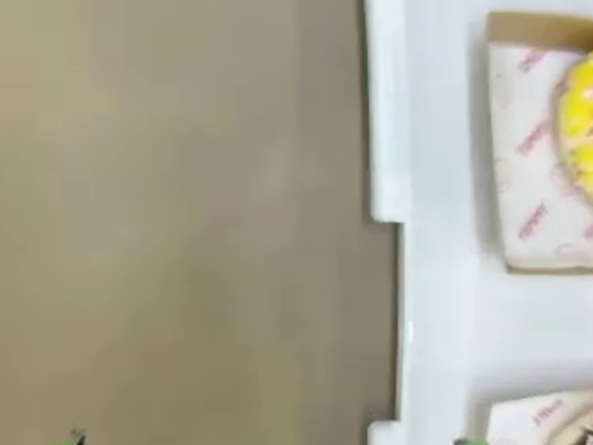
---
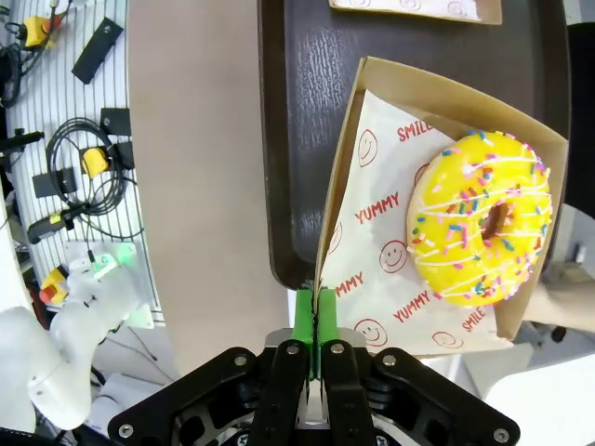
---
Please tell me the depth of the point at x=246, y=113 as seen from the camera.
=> 48.1 cm.
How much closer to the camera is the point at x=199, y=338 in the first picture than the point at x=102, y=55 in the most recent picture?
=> 25.3 cm.
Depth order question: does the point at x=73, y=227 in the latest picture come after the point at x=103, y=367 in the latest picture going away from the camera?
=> No.
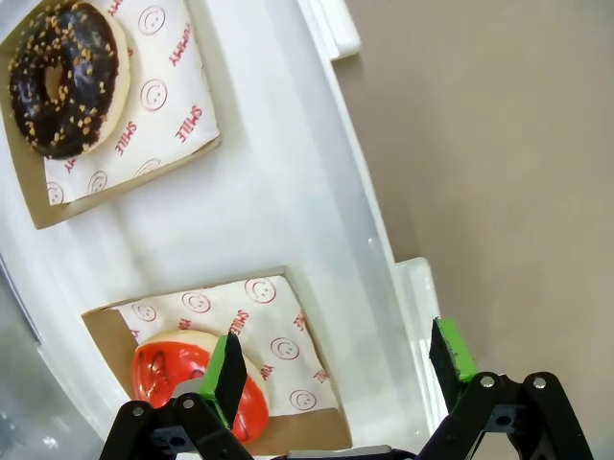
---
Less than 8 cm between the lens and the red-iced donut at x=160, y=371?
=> No.
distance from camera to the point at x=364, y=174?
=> 15.2 cm.
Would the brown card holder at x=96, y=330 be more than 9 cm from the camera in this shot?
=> Yes.
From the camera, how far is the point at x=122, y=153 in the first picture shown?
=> 31.7 cm.
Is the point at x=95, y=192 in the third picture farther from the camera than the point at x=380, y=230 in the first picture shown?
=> No.
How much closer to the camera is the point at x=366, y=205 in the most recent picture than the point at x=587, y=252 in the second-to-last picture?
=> 125.9 cm.
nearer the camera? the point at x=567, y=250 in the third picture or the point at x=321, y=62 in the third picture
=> The point at x=321, y=62 in the third picture.
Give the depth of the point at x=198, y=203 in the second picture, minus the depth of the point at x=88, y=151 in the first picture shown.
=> 21.9 cm.
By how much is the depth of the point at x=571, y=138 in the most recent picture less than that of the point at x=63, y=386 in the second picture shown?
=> 29.2 cm.
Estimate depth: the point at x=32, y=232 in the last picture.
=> 19.9 cm.
